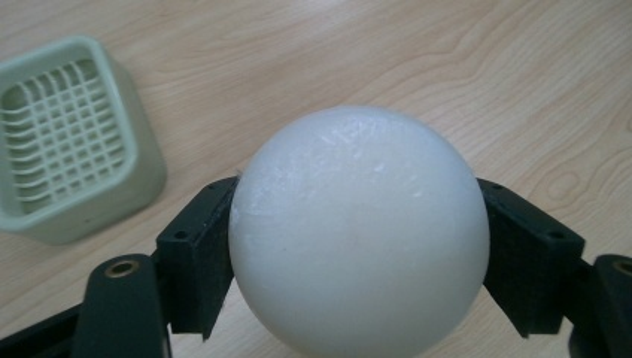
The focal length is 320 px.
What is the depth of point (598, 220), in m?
0.192
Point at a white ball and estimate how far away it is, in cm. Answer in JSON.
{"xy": [361, 230], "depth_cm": 7.0}
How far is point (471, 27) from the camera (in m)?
0.248
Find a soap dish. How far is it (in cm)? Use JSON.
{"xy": [82, 164], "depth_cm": 19.6}
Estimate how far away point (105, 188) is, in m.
0.176
